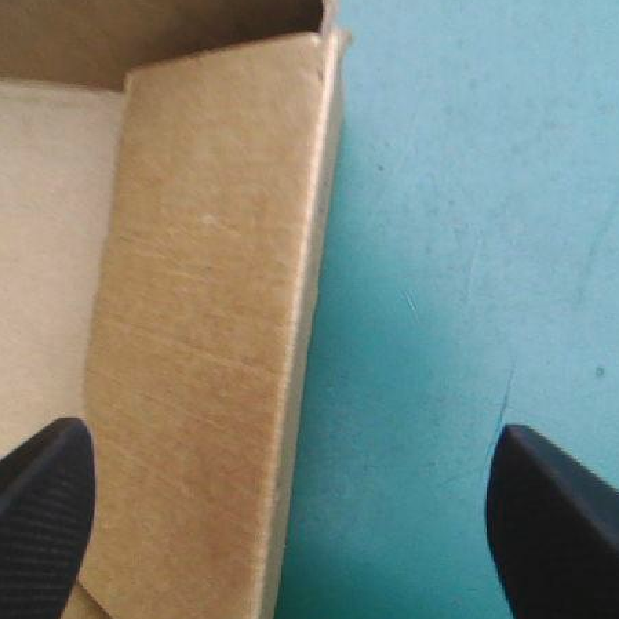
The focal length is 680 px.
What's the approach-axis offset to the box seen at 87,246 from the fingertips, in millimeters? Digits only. 167
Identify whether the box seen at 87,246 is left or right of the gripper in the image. left
